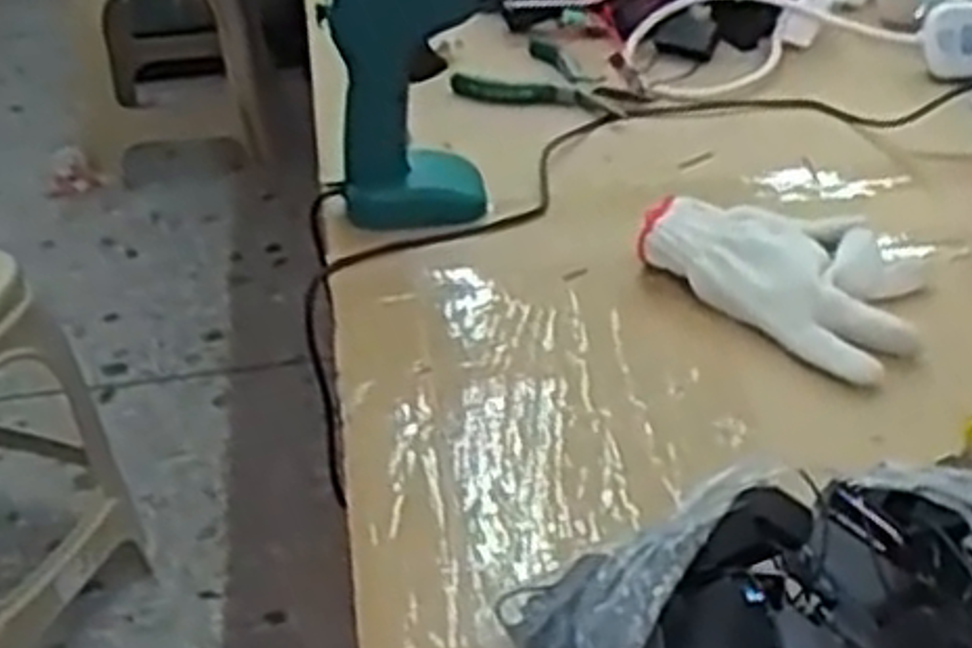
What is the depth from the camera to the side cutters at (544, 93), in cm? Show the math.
Opposite edges: (450, 82), (638, 99)
Real span parallel to the image plane ≈ 14.6 cm
Apparent span = √((638 − 450)² + (99 − 82)²) = 189 px
Focal length ≈ 1340 px
Distance = focal length × real span ÷ apparent span = 1340 × 14.6 ÷ 189 = 103.5 cm
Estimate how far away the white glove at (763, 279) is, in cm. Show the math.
Opposite edges: (663, 198), (920, 349)
Real span parallel to the image plane ≈ 18.1 cm
Apparent span = √((920 − 663)² + (349 − 198)²) = 298 px
Distance = focal length × real span ÷ apparent span = 1340 × 18.1 ÷ 298 = 81.4 cm
